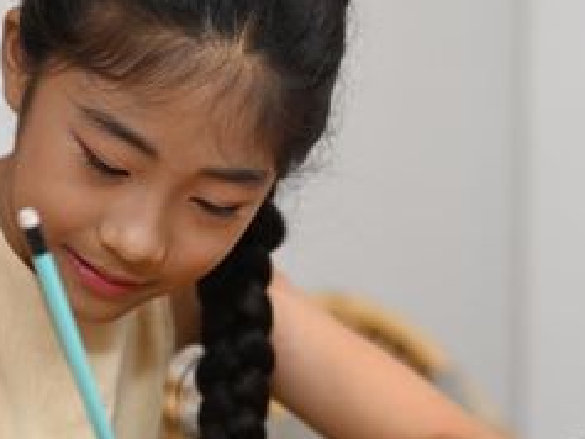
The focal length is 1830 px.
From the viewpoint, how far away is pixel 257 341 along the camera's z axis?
1.22 metres

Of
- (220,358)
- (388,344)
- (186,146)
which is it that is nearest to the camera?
(186,146)

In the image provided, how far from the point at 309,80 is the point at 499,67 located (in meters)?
1.65

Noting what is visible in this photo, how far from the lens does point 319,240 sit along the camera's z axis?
287cm

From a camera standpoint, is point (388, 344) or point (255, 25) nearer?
point (255, 25)

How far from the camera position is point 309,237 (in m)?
2.88

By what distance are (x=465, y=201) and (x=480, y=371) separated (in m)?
0.25

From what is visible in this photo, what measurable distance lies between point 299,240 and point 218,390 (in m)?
1.68

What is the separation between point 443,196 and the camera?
9.04ft

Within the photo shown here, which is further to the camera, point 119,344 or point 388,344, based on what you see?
point 388,344

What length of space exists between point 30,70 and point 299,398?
0.33 m

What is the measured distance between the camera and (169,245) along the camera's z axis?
103 centimetres

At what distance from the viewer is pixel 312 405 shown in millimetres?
1289

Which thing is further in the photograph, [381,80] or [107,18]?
[381,80]

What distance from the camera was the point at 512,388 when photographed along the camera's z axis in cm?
270

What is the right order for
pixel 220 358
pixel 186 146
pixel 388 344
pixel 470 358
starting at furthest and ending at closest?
pixel 470 358 → pixel 388 344 → pixel 220 358 → pixel 186 146

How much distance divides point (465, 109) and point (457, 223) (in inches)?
6.7

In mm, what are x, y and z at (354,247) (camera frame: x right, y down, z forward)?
(96, 44, 2835)

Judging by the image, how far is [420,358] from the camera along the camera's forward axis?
2129mm

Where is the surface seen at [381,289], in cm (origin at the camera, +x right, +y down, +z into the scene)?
(14, 11, 281)

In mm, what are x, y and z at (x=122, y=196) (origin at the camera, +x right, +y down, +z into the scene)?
(-94, -13, 1008)

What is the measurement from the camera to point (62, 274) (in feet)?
3.53

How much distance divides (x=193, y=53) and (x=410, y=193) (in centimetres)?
177
